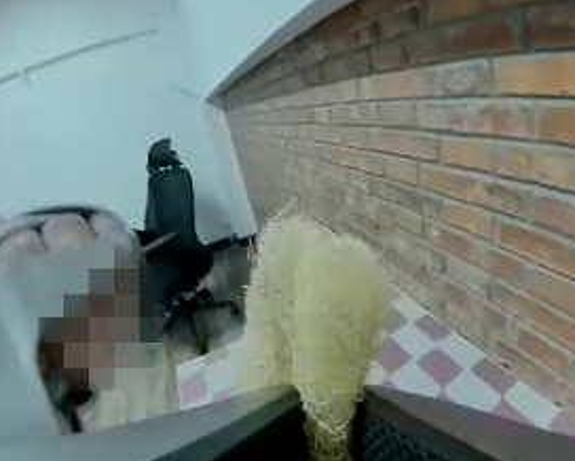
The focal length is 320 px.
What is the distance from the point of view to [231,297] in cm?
248.6

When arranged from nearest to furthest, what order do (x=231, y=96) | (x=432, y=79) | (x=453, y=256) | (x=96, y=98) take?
(x=432, y=79) < (x=453, y=256) < (x=231, y=96) < (x=96, y=98)

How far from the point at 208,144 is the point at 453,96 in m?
2.757

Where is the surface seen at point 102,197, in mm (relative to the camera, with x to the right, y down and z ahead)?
(-1776, -311, 2883)

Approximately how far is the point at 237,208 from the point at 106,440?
319.3 centimetres

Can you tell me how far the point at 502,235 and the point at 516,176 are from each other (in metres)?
0.107

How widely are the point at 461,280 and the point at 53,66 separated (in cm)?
344.5

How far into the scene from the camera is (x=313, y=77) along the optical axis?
2.934 ft

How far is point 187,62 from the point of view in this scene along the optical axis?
104.32 inches

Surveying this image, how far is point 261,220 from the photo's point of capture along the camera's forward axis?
2.768 metres

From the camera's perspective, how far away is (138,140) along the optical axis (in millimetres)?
2807

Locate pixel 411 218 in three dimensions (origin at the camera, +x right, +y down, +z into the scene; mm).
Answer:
(275, -26, 675)

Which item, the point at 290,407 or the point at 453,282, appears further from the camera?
the point at 453,282

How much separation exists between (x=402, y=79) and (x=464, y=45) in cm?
16.3

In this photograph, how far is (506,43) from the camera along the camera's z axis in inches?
12.68

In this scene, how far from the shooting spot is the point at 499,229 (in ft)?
1.444

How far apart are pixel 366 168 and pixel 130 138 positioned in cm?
268.5

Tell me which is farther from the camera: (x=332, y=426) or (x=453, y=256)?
(x=453, y=256)

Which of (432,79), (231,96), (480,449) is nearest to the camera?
(480,449)

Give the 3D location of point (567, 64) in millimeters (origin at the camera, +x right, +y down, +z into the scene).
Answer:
(313, -193, 257)

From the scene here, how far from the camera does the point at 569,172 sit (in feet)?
0.990

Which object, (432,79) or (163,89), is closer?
(432,79)

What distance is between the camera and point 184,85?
8.929ft
